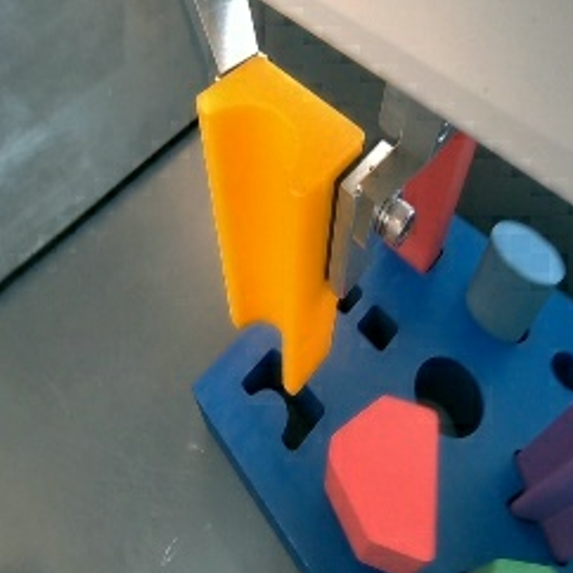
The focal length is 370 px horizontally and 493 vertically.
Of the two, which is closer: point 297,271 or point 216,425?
point 297,271

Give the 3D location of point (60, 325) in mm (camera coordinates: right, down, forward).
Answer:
(-210, 27, 336)

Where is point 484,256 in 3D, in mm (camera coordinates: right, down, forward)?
(131, -15, 247)

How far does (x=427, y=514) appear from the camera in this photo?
0.530 feet

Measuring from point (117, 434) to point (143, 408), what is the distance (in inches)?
0.94

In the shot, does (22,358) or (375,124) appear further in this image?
(375,124)

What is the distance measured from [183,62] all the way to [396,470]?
0.436 meters

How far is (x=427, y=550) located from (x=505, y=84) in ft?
0.474

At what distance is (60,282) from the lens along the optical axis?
1.178 feet

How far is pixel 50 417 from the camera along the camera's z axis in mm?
294

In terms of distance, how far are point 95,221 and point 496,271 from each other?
1.248 feet

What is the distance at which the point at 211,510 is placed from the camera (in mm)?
259

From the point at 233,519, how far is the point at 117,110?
0.353 meters

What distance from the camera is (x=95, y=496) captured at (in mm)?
266

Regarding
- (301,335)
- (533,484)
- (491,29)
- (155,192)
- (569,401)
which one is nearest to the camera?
(491,29)

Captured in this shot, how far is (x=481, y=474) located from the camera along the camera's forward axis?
0.217m

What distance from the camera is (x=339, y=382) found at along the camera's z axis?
24.8 centimetres

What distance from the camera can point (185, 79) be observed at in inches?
18.03

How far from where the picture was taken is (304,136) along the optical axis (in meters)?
0.117

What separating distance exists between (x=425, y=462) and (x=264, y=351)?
0.122m

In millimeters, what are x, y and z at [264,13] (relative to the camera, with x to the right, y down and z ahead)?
(-25, -227, 408)

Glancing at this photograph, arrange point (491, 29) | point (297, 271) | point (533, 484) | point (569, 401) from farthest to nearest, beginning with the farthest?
point (569, 401), point (533, 484), point (297, 271), point (491, 29)
